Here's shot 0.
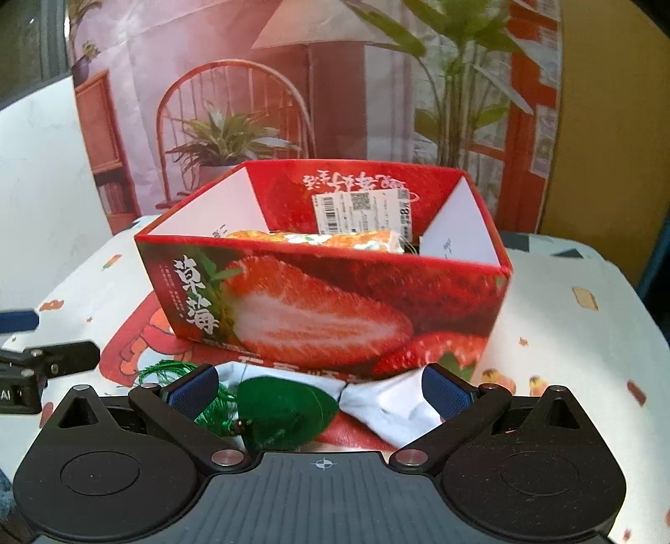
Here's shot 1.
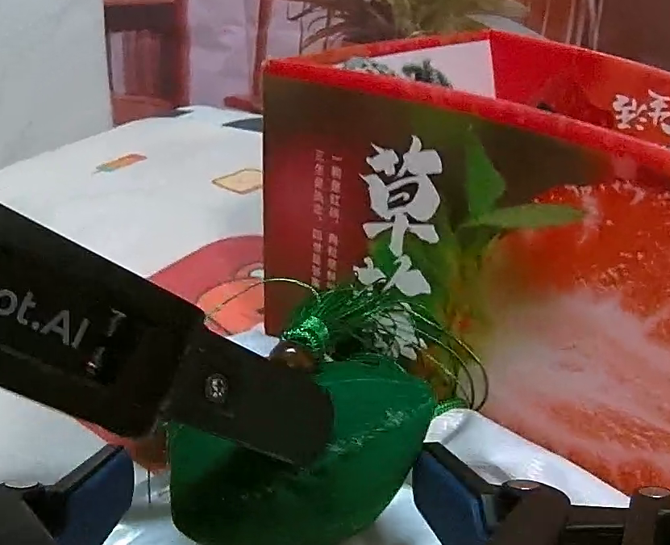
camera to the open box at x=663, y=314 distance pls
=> 15.4 cm.
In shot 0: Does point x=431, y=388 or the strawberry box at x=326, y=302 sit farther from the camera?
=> The strawberry box at x=326, y=302 is the more distant one.
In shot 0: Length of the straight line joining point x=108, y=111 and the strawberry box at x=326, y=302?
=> 88.9 cm
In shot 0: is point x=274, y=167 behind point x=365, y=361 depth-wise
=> Yes.
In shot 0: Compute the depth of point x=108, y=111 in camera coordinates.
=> 61.8 cm, roughly.
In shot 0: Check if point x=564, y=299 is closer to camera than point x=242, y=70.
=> Yes.
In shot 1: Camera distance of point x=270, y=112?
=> I'd estimate 21.4 cm.
